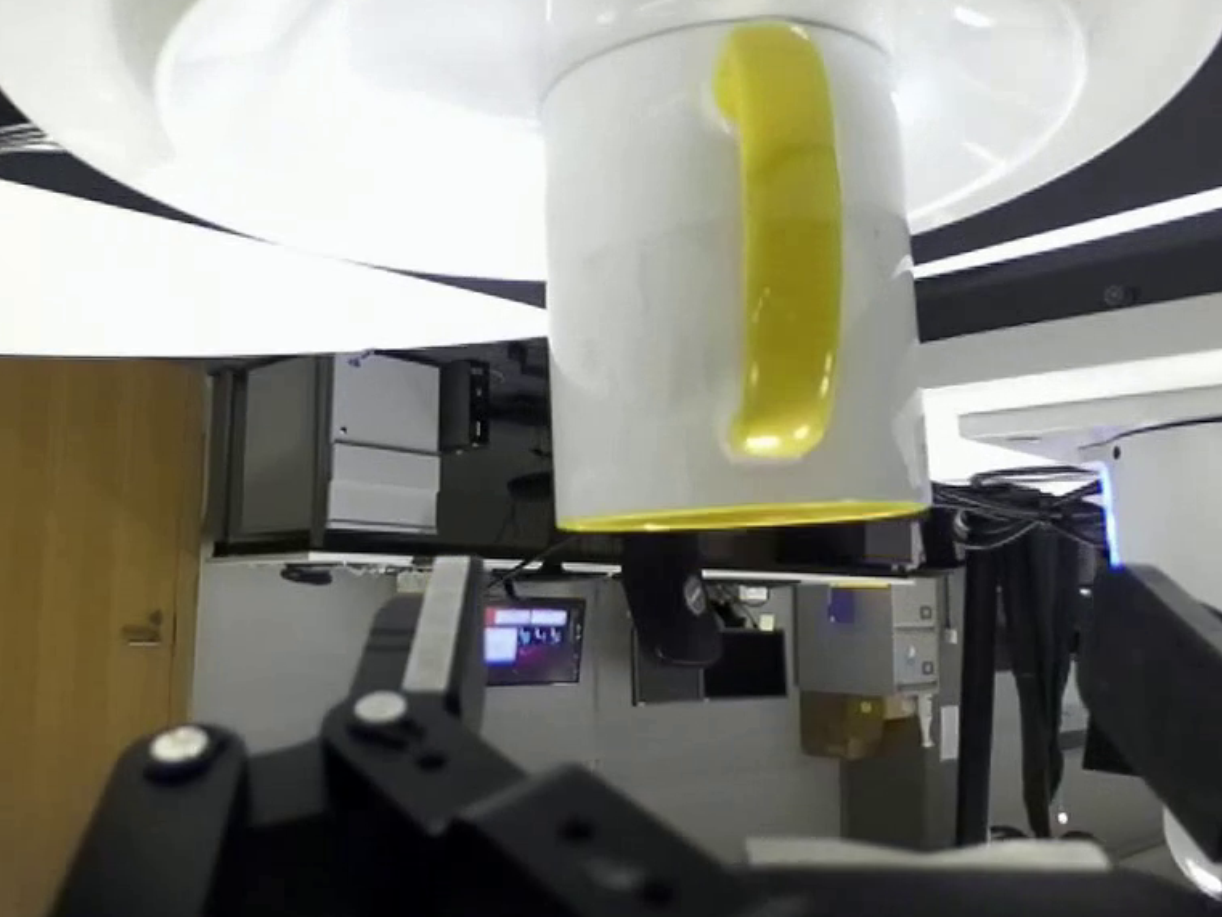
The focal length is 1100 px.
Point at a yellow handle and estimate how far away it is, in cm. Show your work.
Location: (768, 73)
Edges: (744, 242), (840, 238)
Span in pixels = sqrt((840 - 744)^2 + (242 - 238)^2) = 96 px
Physical span ≈ 1.6 cm
Distance = focal length * physical span / span in pixels = 1100 * 1.6 / 96 = 18.3 cm
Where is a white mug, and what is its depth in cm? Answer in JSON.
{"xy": [733, 289], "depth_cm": 19.7}
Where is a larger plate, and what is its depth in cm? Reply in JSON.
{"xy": [291, 48], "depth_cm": 21.3}
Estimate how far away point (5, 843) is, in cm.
338.5
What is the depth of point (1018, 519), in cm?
93.1
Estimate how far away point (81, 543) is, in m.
3.60
